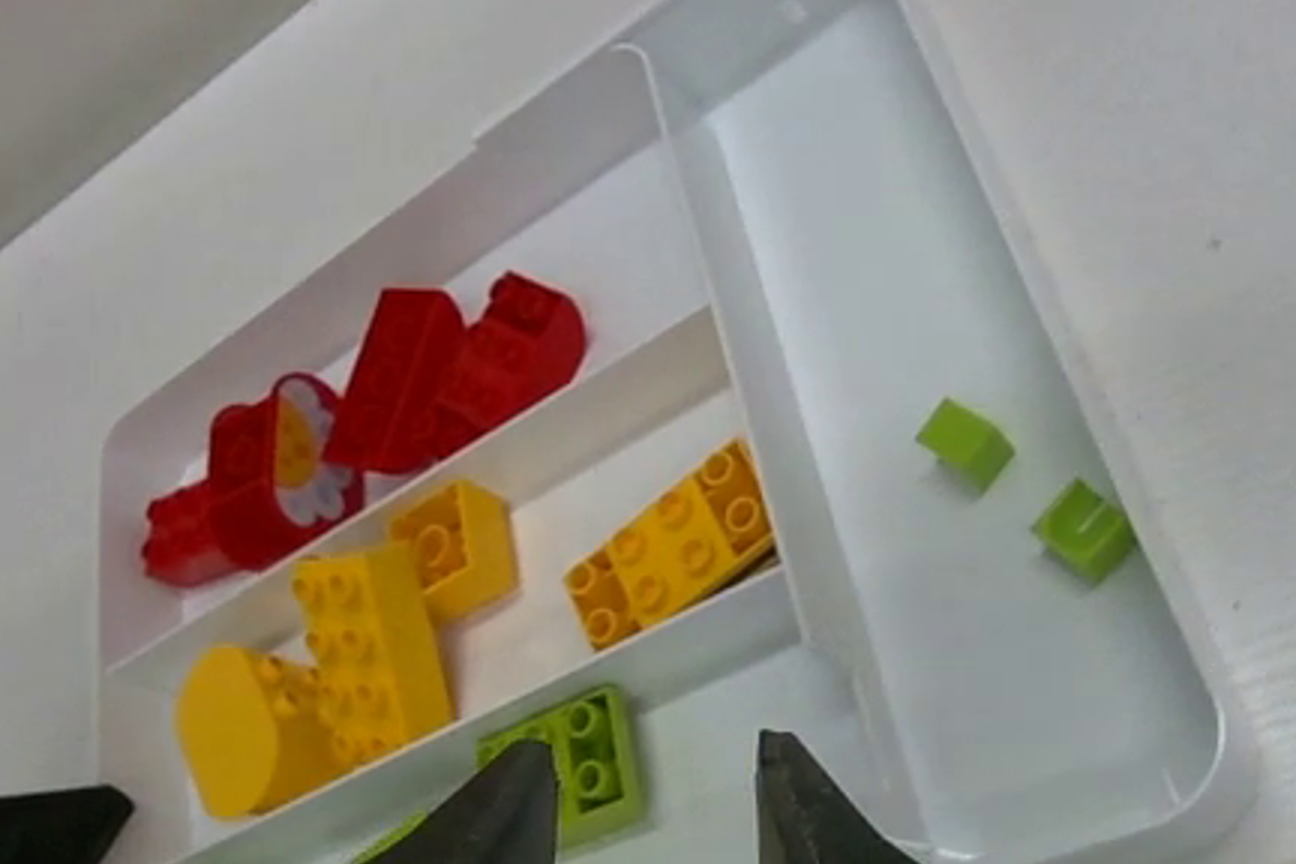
Checking the green brick at (1087, 532) against the yellow brick at (454, 526), the one with less depth is the green brick.
In reality, the green brick at (1087, 532) is 2 cm wide.
A grasp on the yellow brick at (454, 526) requires a jaw opening of about 3 cm.
